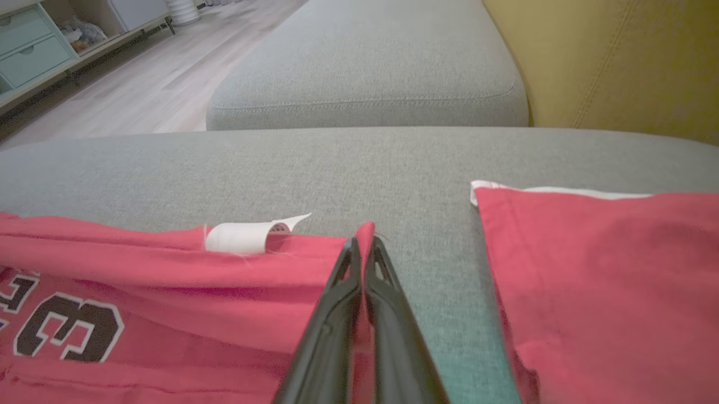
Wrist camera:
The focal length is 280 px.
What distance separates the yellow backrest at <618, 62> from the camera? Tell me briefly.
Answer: Somewhere near 290 mm.
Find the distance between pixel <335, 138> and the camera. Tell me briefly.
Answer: I'd say 286 mm.
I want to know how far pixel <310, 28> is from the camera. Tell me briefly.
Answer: About 598 mm.
